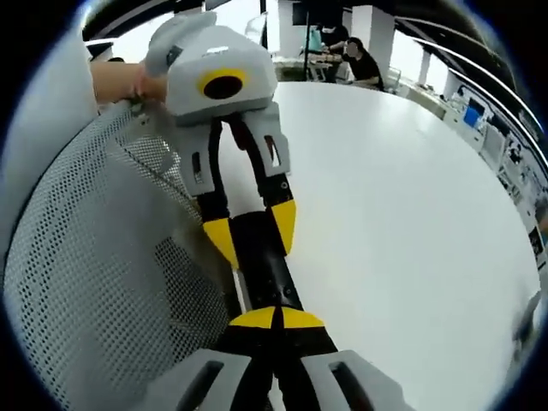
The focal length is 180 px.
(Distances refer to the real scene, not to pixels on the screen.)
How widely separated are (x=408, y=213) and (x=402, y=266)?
8.3 centimetres

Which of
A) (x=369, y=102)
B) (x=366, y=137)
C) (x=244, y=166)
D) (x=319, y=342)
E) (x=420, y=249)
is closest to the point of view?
(x=319, y=342)

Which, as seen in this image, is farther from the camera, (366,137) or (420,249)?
(366,137)

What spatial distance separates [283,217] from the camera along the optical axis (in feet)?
0.47

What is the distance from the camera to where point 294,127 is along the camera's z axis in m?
0.32

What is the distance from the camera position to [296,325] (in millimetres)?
79

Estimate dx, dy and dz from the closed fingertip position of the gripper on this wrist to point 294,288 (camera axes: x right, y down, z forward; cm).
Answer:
(0.4, -0.2, 0.7)

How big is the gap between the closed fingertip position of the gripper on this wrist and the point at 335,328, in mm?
54

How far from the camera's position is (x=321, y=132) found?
30.7 centimetres

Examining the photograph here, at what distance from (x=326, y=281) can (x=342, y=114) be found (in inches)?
16.11

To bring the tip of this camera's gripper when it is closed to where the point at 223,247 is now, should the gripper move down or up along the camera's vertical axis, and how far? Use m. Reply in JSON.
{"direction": "up", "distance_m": 0.033}

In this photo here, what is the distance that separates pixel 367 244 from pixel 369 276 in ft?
0.12

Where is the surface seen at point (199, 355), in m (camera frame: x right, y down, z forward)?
(-0.029, 0.052, 0.050)

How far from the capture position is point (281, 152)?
134 mm

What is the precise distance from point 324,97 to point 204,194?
1.783 feet

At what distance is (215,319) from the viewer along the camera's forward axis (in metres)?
0.14

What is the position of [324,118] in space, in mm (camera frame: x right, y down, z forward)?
(112, -228, 348)

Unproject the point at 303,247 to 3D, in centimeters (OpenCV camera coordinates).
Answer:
(2.8, 2.7, 17.4)

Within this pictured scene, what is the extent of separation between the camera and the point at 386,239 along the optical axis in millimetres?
175

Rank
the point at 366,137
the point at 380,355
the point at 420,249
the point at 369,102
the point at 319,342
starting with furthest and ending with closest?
the point at 369,102 → the point at 366,137 → the point at 420,249 → the point at 380,355 → the point at 319,342

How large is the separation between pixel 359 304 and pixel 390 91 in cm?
246.1

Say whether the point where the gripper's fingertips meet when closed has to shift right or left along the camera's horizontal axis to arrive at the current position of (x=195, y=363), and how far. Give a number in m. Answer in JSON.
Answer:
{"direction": "left", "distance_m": 0.040}

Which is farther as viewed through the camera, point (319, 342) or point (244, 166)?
point (244, 166)

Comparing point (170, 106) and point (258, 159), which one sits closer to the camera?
point (170, 106)

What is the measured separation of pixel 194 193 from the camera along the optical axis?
0.13 metres

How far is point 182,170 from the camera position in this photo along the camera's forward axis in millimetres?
122
